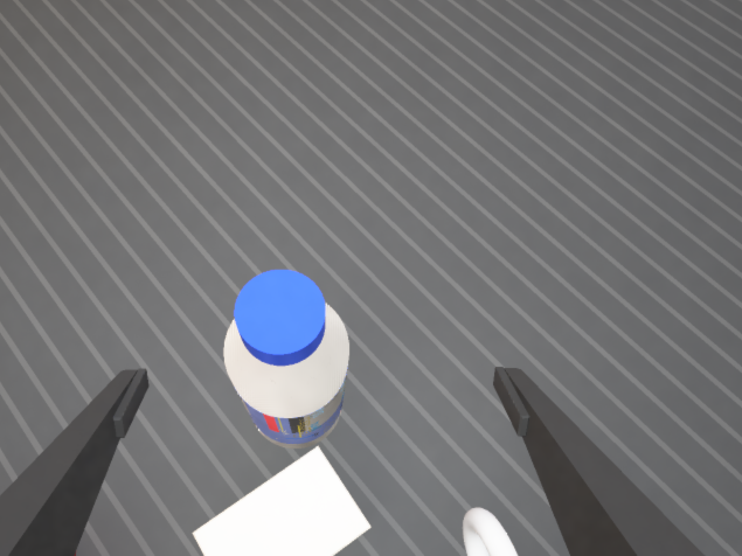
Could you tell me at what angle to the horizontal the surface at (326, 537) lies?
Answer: Approx. 0 degrees
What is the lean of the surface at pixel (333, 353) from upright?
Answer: Approx. 24 degrees
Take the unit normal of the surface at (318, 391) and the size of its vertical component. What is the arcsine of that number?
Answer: Approx. 23 degrees
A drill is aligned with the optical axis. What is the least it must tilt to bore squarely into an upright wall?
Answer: Approx. 65 degrees
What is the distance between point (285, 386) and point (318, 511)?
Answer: Approx. 9 centimeters
